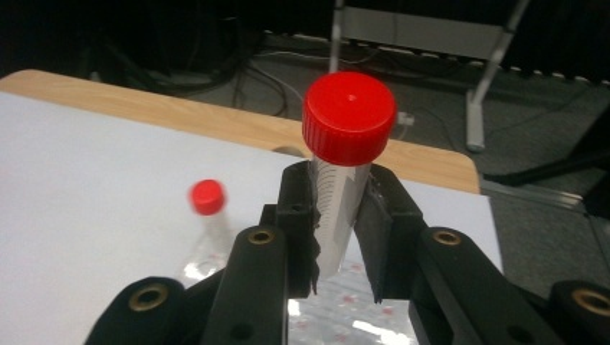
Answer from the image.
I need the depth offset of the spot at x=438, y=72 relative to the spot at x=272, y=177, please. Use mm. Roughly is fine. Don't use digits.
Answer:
one thousand four hundred forty-seven millimetres
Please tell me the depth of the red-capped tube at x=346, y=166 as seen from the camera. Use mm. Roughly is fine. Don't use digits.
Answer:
seventy-two millimetres
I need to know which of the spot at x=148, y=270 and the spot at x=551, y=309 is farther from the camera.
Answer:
the spot at x=148, y=270
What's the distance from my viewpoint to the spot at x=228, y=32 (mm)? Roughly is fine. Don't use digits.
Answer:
one thousand five hundred eighty-four millimetres
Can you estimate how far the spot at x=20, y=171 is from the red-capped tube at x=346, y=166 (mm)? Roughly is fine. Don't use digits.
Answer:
four hundred fifty-five millimetres
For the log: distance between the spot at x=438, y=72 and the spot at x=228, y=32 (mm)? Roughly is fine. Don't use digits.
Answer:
one thousand two hundred millimetres
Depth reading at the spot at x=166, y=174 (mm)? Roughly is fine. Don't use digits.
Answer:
three hundred sixty-nine millimetres
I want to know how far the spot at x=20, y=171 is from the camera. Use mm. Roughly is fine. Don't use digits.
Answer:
three hundred sixty-eight millimetres
